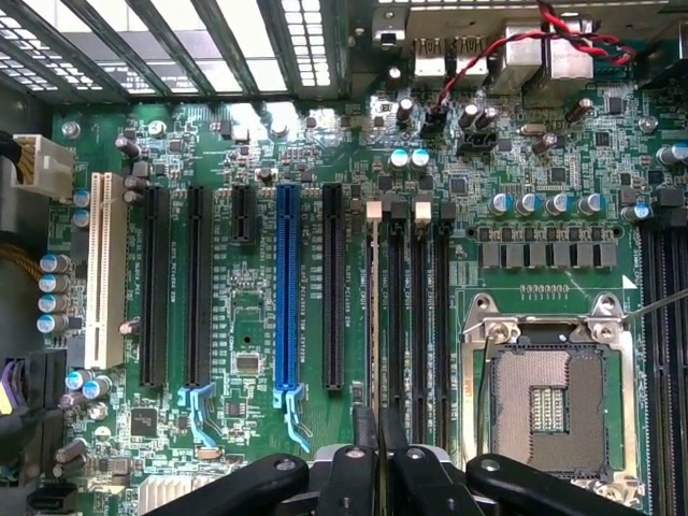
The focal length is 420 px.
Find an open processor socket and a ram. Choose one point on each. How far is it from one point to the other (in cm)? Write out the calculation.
Open processor socket: pixel (548, 399), depth ≈ 18.7 cm
Ram: pixel (375, 324), depth ≈ 18.9 cm
Offset in the image plane ≈ 8.4 cm
Depth offset = 18.9 − 18.7 = 0.2 cm
Total distance = √(offset in the image plane² + depth offset²) = √(8.4² + 0.2²) = 8.4 cm
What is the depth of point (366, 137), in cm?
19.8
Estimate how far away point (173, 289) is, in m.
0.20
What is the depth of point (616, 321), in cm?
18.6
